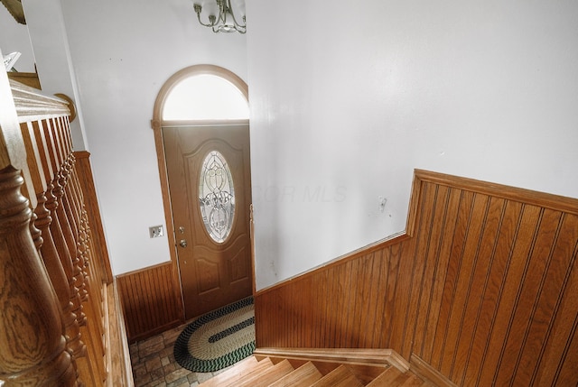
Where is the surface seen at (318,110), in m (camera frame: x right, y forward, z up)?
(0.19, 1.84, 0.53)

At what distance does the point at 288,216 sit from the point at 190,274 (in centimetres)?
170

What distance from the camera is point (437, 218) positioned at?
1.28m

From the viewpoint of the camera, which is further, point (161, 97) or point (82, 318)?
point (161, 97)

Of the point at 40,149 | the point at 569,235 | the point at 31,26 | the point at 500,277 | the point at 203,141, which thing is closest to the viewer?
the point at 40,149

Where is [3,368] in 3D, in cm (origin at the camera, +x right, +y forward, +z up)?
(-41, 41, -25)

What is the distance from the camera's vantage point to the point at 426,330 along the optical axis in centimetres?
143

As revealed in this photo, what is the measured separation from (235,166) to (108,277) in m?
1.62

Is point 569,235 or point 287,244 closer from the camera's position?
point 569,235

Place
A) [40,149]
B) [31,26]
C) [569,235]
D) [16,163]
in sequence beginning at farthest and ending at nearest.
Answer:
[31,26], [569,235], [40,149], [16,163]

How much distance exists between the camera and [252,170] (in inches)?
105

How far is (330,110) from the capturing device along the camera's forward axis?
5.74ft

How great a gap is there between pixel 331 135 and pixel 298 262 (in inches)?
41.4

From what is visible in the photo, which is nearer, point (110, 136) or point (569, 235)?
point (569, 235)

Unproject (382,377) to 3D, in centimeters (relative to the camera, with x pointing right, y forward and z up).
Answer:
(48, 149, -96)

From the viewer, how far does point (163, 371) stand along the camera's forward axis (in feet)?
9.09

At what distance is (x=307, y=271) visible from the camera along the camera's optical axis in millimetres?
2141

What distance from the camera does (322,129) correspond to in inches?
72.2

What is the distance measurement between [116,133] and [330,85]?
6.54ft

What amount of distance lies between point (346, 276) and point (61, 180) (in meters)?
1.50

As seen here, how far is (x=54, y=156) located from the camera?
966mm

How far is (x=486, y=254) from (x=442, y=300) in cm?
33

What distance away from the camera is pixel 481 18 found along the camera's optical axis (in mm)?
1040
